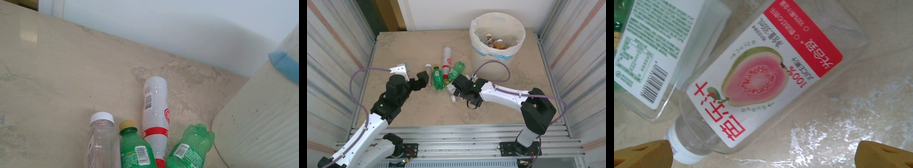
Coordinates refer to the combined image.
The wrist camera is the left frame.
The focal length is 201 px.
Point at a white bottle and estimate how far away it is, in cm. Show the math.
Pixel: (155, 118)
Edges: (142, 124), (168, 124)
Apparent span = 168 - 142 = 26 px
Actual span ≈ 5.2 cm
Depth = focal length · actual span / apparent span = 201 · 5.2 / 26 = 40.2 cm
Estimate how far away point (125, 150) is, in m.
0.309
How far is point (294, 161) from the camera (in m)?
0.347
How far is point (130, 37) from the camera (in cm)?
62.9
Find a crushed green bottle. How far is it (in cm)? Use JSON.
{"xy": [187, 157], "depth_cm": 34.4}
